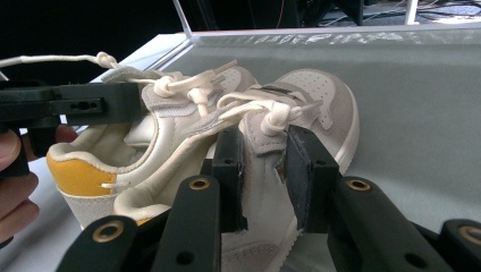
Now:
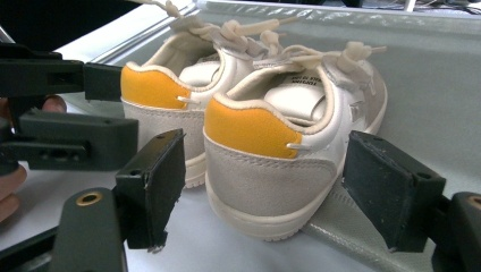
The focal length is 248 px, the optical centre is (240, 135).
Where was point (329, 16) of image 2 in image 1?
[311, 39]
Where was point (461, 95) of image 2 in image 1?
[434, 109]
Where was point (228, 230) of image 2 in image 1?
hidden
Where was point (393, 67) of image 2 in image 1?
[369, 85]
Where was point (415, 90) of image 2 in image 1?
[390, 106]
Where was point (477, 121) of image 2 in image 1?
[448, 135]
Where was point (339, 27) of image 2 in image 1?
[320, 49]
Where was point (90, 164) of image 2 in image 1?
moved
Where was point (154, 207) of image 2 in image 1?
on the gripper
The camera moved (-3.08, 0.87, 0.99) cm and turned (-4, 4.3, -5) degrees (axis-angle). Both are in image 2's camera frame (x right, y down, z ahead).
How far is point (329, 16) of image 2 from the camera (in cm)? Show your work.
In image 1: (311, 39)
Lens distortion: small
Corrected for the turn = (311, 39) rotated by (4, -4.3, 5) degrees = (302, 27)
Parallax in x = 302 - 329 = -27 px
Pixels from centre = 302 - 240 = 62 px
Depth = (focal length * move right - pixels from centre * move ahead) / parallax = (248 * (-3.08) - 62 * 0.99) / (-27) = (-763.84 - 61.38) / (-27) = -825.22 / (-27) = 30.6 cm
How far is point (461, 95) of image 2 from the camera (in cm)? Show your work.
In image 1: (434, 109)
Lens distortion: small
Corrected for the turn = (434, 109) rotated by (4, -4.3, 5) degrees = (409, 109)
Parallax in x = 409 - 461 = -52 px
Pixels from centre = 409 - 240 = 169 px
Depth = (focal length * move right - pixels from centre * move ahead) / parallax = (248 * (-3.08) - 169 * 0.99) / (-52) = (-763.84 - 167.31) / (-52) = -931.15 / (-52) = 17.9 cm
